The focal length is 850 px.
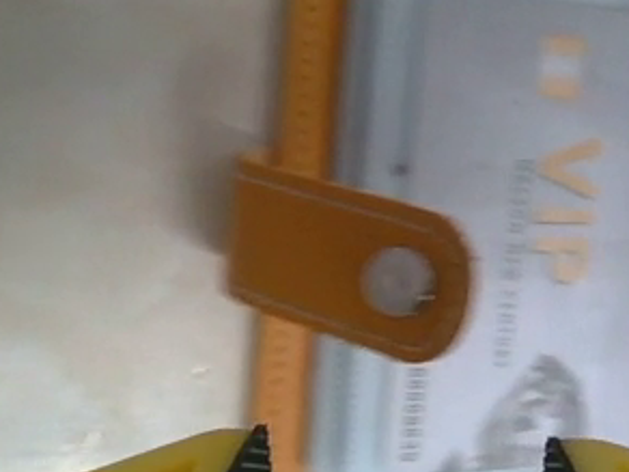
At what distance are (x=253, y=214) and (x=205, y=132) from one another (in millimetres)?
16

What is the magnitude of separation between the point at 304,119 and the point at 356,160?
1.1 cm

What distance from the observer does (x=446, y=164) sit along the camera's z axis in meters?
0.141

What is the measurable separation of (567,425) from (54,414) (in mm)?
94

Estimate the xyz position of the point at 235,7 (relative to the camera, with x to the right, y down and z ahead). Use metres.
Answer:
(-0.013, -0.038, 0.139)

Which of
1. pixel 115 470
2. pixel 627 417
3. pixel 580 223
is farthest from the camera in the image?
pixel 627 417

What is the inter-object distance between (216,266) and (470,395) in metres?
0.052

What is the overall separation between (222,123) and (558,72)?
5.9 cm

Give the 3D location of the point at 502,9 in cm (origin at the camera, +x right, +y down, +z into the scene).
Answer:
(3.2, -3.9, 14.0)

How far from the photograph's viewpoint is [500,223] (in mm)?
146

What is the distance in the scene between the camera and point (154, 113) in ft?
0.454

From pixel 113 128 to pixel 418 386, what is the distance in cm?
6.9

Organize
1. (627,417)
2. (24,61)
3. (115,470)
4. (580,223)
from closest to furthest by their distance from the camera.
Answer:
(115,470) → (24,61) → (580,223) → (627,417)

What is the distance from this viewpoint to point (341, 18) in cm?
14.3

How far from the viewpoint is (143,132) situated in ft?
0.454

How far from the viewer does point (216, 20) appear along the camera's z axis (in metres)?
0.139

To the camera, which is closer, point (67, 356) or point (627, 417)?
point (67, 356)

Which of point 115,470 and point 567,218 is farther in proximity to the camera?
point 567,218

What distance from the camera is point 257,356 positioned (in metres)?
0.154

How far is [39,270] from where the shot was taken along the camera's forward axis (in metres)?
0.138

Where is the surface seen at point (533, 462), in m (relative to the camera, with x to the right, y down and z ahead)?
(0.043, 0.044, 0.166)

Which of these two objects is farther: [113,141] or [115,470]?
[113,141]

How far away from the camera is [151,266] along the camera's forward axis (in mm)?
144
